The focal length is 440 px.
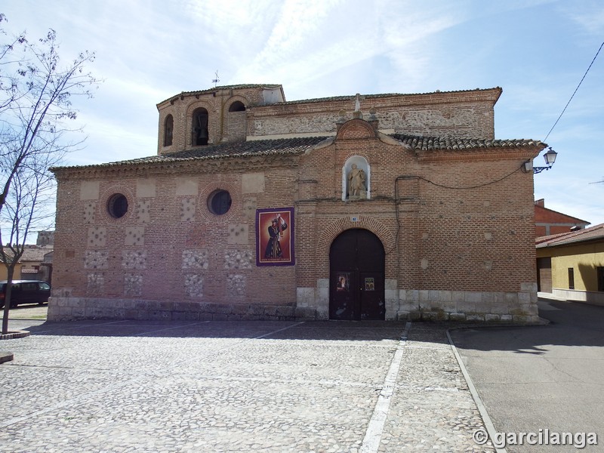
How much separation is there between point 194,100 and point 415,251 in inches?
538

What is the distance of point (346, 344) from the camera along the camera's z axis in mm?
9609

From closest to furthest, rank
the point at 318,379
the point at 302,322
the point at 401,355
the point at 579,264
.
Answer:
1. the point at 318,379
2. the point at 401,355
3. the point at 302,322
4. the point at 579,264

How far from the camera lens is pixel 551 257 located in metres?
24.2

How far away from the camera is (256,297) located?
14594 mm

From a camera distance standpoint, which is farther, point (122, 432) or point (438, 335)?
point (438, 335)

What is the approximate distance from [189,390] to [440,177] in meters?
10.2

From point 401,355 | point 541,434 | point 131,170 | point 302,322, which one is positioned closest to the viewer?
point 541,434

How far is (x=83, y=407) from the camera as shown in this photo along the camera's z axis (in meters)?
5.33

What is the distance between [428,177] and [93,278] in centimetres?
1249

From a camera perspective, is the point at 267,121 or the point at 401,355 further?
the point at 267,121

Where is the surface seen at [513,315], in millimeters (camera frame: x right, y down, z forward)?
(6051, 2535, 12625)

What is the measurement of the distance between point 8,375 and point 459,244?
37.3 ft

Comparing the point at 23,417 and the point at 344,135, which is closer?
the point at 23,417

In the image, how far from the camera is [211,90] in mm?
21188

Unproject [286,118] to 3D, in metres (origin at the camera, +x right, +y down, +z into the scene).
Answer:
(-0.66, -4.61, 18.92)

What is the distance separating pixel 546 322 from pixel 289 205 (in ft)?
27.7

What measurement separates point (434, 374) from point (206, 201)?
423 inches

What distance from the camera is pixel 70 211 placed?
56.1ft

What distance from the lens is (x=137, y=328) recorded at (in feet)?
43.9

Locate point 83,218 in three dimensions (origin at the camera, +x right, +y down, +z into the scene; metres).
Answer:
(-8.38, -0.30, 16.94)

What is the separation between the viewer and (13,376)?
715cm

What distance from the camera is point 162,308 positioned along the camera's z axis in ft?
50.8
